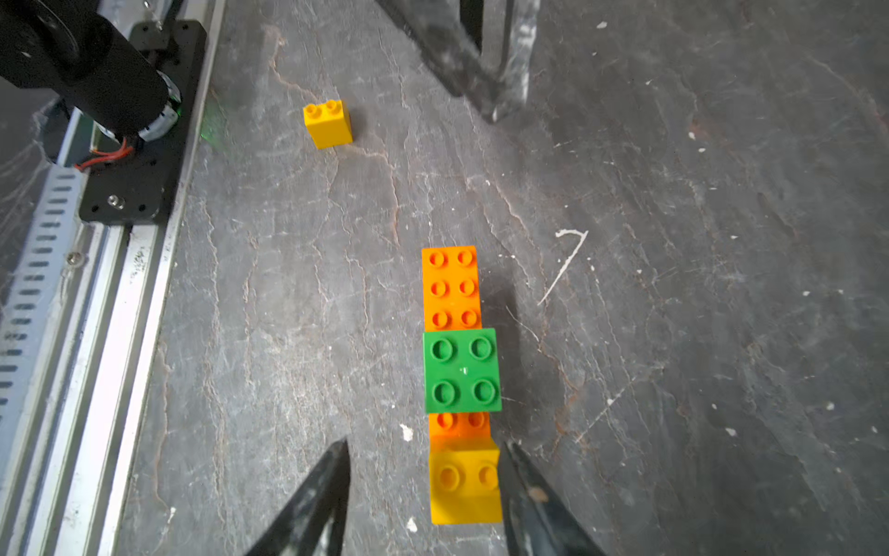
Operator: Can you tell me how I should move the hand, sideways, vertically and forward or back, to get to the yellow brick @ (464, 481), in meters? Round it. Format: JSON Count right and down and forward as positive.
Robot: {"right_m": 0.01, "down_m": 0.04, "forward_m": 0.02}
Operator: How far off are the gripper fingertips from the green square brick @ (462, 371), in meters? Round it. Format: JSON
Robot: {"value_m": 0.04}
Operator: What's the distance from the claw tips to the long orange brick @ (450, 284), in meters? Round it. Format: JSON
Robot: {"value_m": 0.10}
